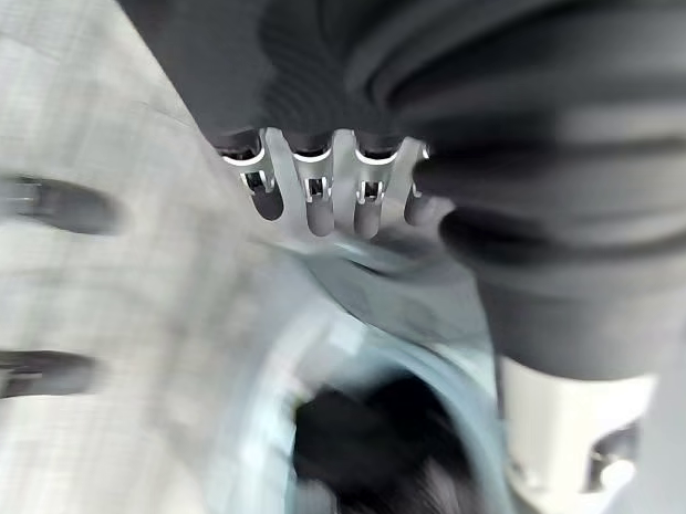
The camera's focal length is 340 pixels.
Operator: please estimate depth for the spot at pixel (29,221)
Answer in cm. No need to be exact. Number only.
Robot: 48
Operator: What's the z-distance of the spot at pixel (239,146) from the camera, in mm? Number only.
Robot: 139
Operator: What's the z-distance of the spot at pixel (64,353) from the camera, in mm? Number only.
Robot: 522
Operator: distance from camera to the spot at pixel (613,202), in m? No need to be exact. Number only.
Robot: 0.06
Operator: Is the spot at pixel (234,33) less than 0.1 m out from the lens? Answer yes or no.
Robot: Yes
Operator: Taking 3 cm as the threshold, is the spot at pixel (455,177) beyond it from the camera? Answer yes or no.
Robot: Yes
